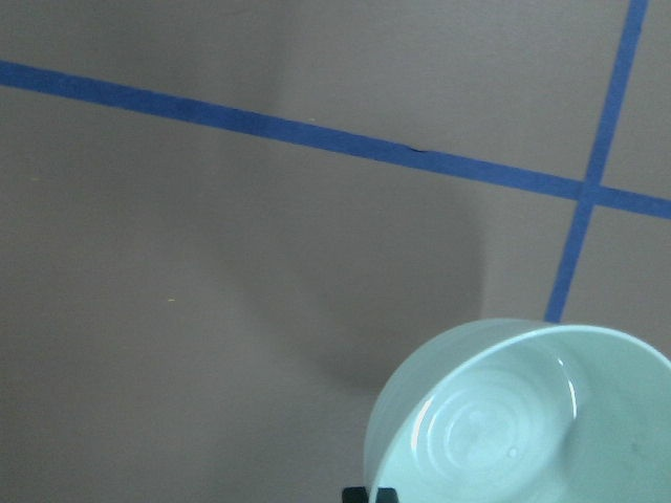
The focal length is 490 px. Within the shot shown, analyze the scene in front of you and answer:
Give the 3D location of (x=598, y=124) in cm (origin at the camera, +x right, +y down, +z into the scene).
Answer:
(13.3, -6.6, 24.6)

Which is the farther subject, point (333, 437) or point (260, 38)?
point (333, 437)

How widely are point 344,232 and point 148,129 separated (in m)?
0.102

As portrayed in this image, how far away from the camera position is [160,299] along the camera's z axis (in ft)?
0.773

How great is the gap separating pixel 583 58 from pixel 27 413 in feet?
1.065

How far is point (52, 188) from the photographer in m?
0.220

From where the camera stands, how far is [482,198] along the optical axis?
0.246 metres

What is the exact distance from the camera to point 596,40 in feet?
0.782

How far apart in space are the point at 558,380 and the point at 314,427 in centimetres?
12.4

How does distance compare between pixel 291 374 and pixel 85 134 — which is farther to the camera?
pixel 291 374

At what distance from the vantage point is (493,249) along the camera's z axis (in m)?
0.252

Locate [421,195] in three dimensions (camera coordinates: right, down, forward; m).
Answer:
(0.043, -0.029, 0.242)

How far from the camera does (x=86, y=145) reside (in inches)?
8.61

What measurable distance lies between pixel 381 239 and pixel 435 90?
0.250 feet

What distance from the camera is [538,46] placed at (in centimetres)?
23.5

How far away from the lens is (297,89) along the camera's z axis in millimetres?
226

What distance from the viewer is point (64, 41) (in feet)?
0.688

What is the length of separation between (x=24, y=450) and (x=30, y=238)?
0.108m

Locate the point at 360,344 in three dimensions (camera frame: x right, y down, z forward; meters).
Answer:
(0.013, 0.047, 0.253)

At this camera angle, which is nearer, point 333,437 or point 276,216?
point 276,216

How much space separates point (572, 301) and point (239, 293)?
0.176 m
